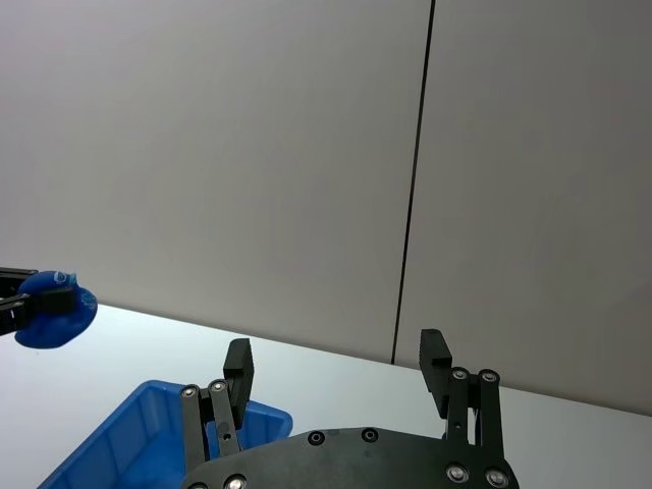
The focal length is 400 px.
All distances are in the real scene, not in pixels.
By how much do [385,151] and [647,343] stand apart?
1.270ft

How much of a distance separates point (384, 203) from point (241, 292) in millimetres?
264

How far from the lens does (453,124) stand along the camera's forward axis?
454 mm

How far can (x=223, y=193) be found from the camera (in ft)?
1.86

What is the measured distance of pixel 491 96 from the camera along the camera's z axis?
0.43m

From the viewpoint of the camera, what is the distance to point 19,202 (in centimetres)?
68.0

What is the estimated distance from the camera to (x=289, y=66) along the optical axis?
483 mm

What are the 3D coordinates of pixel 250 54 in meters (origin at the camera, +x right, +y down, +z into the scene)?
(-0.090, -0.234, 0.491)

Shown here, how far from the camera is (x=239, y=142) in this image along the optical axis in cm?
53.4

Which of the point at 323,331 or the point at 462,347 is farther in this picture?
the point at 323,331

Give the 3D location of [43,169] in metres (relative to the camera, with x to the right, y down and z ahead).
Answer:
(-0.451, -0.122, 0.641)

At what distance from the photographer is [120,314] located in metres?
0.67

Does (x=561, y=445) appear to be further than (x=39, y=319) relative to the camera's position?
Yes

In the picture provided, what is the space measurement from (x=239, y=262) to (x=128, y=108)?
0.878 feet

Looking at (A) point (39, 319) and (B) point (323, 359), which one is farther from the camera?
(B) point (323, 359)

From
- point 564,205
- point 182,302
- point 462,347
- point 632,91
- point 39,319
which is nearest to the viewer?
point 39,319

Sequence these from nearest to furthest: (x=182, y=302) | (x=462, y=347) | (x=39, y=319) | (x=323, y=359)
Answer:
(x=39, y=319)
(x=462, y=347)
(x=323, y=359)
(x=182, y=302)

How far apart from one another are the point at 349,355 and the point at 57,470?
377mm

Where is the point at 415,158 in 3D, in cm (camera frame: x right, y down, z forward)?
(11.0, -10.4, 48.1)

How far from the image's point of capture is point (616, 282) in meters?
0.46

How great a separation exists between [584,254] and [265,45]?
450 millimetres

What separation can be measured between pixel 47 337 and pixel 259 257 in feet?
1.12

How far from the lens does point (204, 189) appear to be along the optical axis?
0.57 meters
